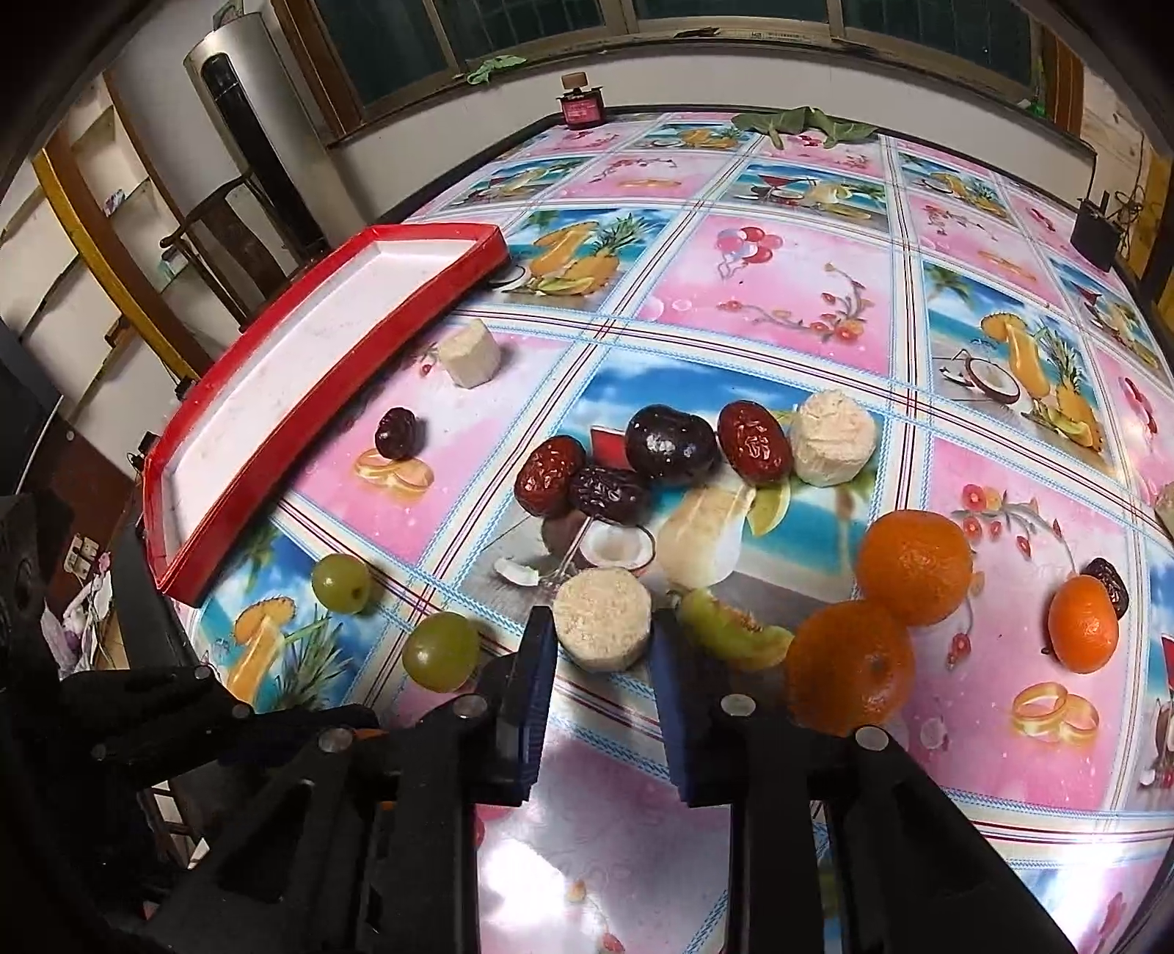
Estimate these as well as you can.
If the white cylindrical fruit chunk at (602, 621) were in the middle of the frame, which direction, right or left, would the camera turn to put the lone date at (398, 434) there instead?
left
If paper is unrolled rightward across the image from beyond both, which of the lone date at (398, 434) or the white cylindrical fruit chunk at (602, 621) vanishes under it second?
the white cylindrical fruit chunk
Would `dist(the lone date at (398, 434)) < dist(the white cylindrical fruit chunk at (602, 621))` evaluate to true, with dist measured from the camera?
no
